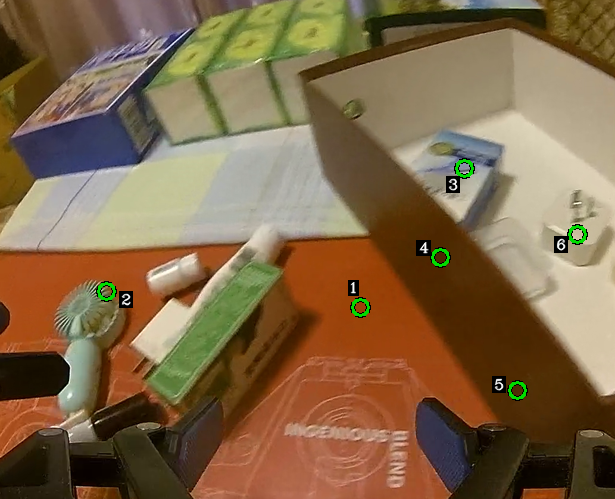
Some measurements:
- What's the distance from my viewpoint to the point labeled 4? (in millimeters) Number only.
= 239
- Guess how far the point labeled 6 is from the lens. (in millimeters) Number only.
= 294
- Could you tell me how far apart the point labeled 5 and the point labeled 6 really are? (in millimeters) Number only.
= 161
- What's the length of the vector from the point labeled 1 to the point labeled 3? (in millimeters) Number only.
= 144
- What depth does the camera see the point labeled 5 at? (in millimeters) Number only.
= 200
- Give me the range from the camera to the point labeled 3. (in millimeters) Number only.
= 348
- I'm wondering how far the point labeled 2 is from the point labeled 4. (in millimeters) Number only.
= 282
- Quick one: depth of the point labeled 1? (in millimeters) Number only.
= 332
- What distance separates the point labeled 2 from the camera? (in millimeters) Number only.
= 365
